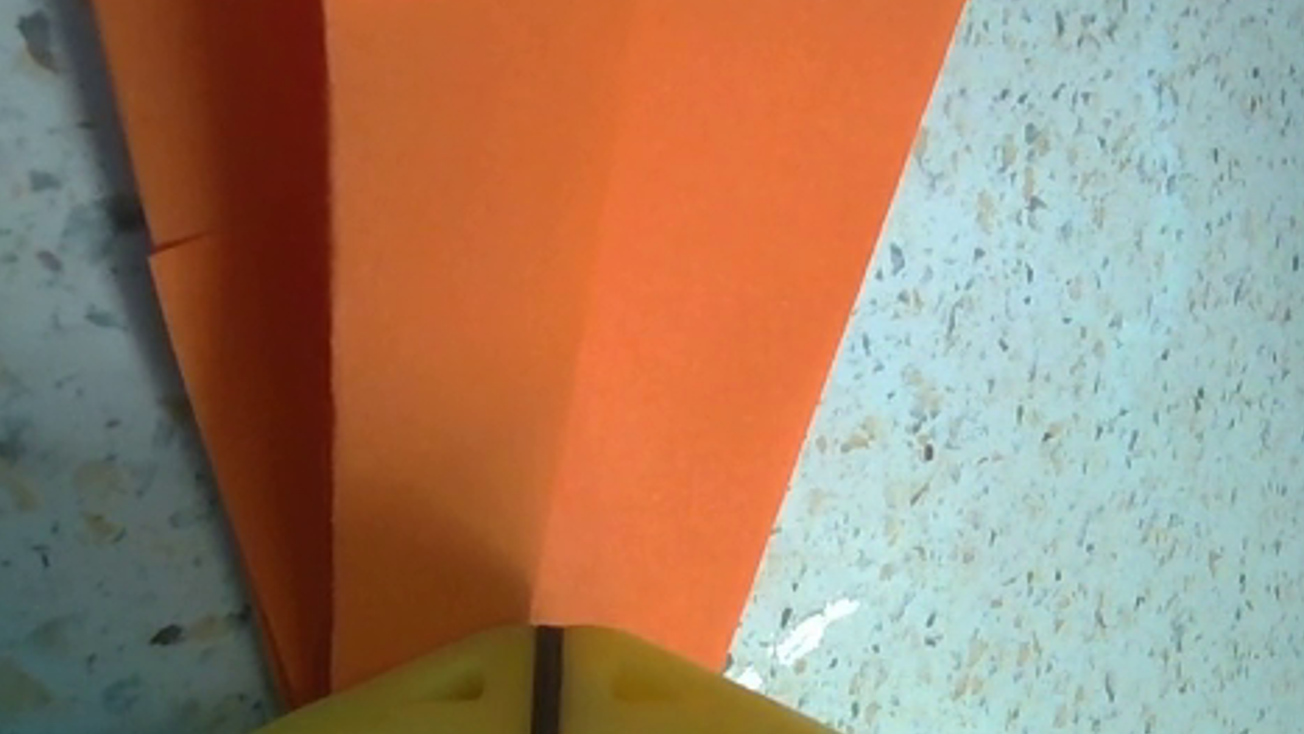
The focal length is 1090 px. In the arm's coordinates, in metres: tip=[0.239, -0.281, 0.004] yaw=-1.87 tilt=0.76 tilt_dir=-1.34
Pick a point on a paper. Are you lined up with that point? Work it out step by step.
Paper: at (587, 99)
Going straight down, the gripper lands at: (520, 675)
Offset right in the picture ≈ 0.003 m
Offset up in the picture ≈ 0.050 m
Picture right, in the arm's axes = (cos(yaw), sin(yaw)) = (cos(-1.87), sin(-1.87)) = (-0.295, -0.956)
Picture up, in the arm's axes = (-sin(yaw), cos(yaw)) = (0.956, -0.295)
Move = offset right × picture right + offset up × picture up = 0.003 × (-0.295, -0.956) + 0.050 × (0.956, -0.295) = (0.047, -0.018) m
Goal = tip + move = (0.239, -0.281) + (0.047, -0.018) = (0.286, -0.299) m
Distance to move = √(0.047² + (-0.018)²) = 0.050 m
Lined up (within 0.02 m)? 0.050 ≥ 0.02, so no
